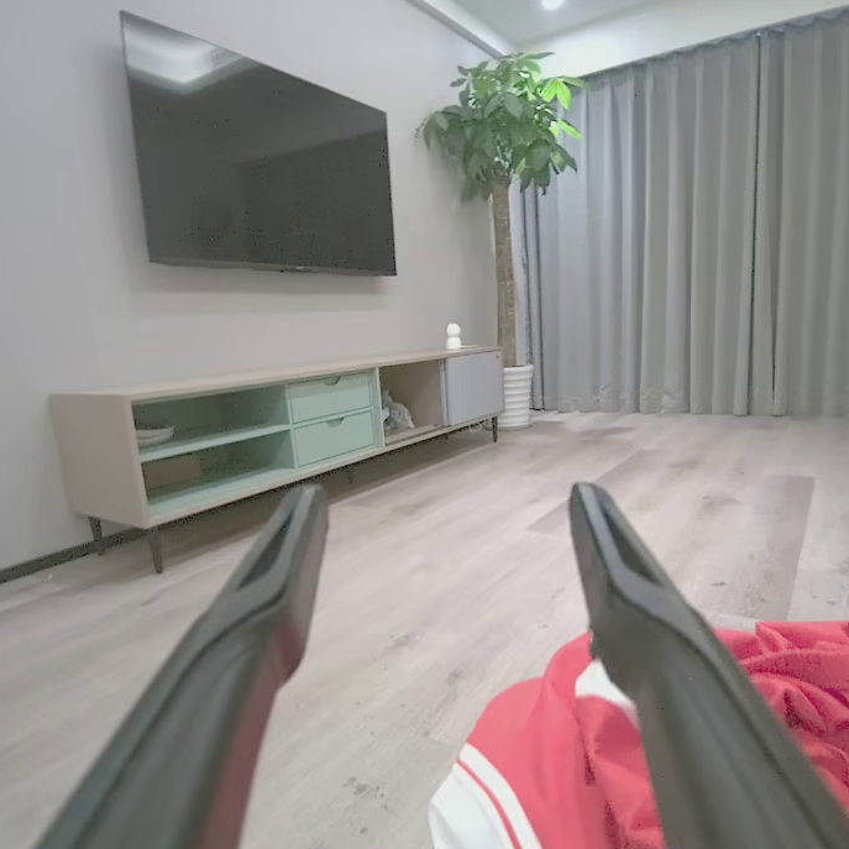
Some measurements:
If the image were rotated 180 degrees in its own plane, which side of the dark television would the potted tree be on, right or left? left
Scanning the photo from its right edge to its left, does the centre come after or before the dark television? before
